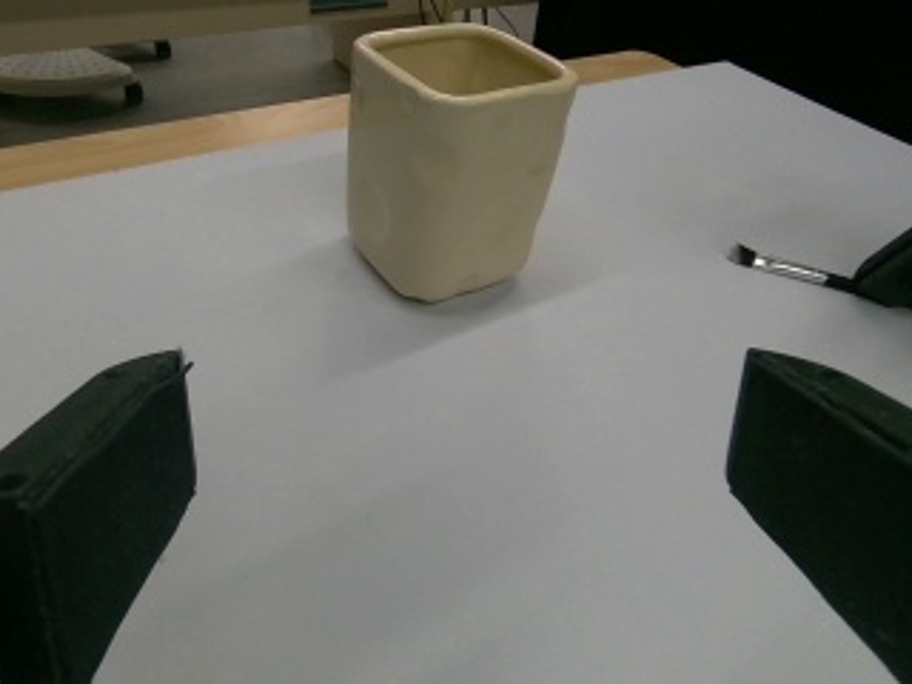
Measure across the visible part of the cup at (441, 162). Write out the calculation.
True size ≈ 9.7 cm
Edge pixels: (349, 162), (557, 162)
Size in pixels = 557 − 349 = 208 px
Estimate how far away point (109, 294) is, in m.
0.300
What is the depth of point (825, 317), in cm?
33.5
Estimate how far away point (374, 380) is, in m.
0.274
